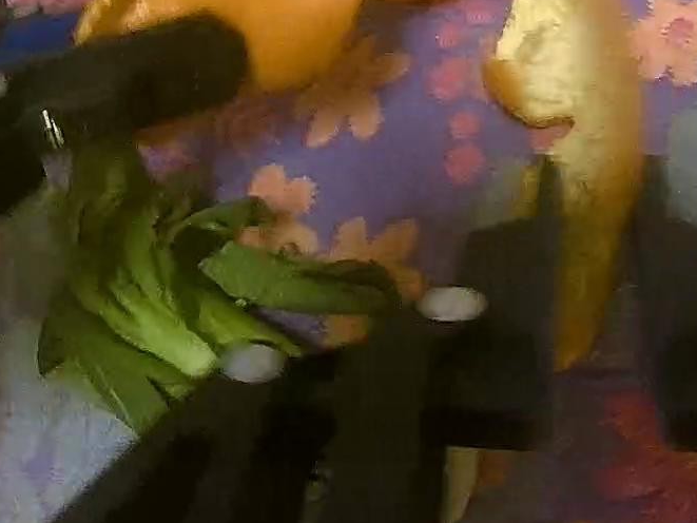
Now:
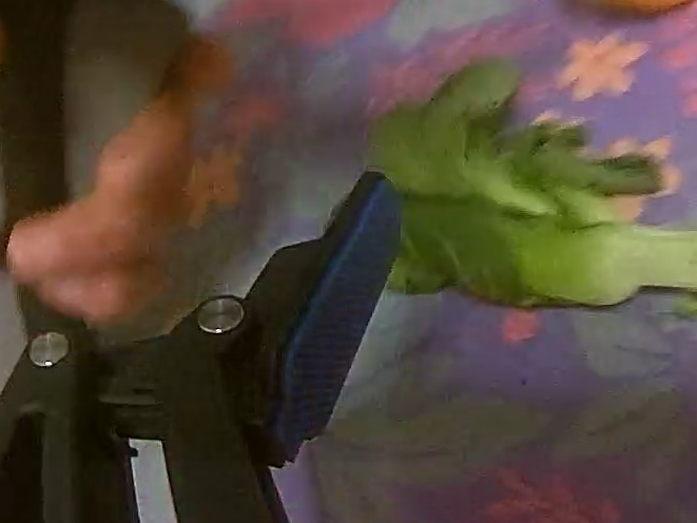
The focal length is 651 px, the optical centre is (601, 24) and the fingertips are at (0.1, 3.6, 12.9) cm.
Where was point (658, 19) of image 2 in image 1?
[435, 11]
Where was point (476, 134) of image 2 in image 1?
[136, 227]
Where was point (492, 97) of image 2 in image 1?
[110, 193]
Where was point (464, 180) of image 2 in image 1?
[110, 310]
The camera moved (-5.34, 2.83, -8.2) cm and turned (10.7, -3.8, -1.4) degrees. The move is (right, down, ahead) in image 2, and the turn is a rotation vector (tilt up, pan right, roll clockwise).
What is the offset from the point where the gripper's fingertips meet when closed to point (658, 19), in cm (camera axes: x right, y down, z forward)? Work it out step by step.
In image 1: (435, 11)
Lens distortion: small
Without the rotation = (435, 11) rotated by (-10.7, 3.8, 1.4) degrees = (477, 129)
Shift in x = 477 - 658 = -181 px
Pixels from centre = 477 - 601 = -124 px
Depth = (focal length * move right - pixels from centre * move ahead) / shift = (651 * (-5.34) - (-124) * (-8.2)) / (-181) = (-3476.34 - 1016.8) / (-181) = -4493.14 / (-181) = 24.8 cm
Right of the camera = (x - centre x) * depth / focal length = (658 - 601) * 24.8 / 651 = 2.2 cm
Down from the camera = (y - centre y) * depth / focal length = (19 - 24) * 24.8 / 651 = -0.2 cm
Offset = (right, down, depth) - fingertips = (2.2, -0.2, 24.8) - (0.1, 3.6, 12.9) = (2.1, -3.8, 11.9) cm
Would the fingertips close on that exact spot? no
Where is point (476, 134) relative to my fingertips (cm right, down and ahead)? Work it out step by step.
In image 1: (136, 227)
Lens distortion: too large to triangulate
Depth by eye ~ 17.7 cm
Right of the camera = (x - centre x) * depth / focal length = (476 - 601) * 17.7 / 651 = -3.4 cm
Down from the camera = (y - centre y) * depth / focal length = (134 - 24) * 17.7 / 651 = 3.0 cm
Offset = (right, down, depth) - fingertips = (-3.4, 3.0, 17.7) - (0.1, 3.6, 12.9) = (-3.5, -0.6, 4.8) cm
Would the fingertips close on that exact spot? no
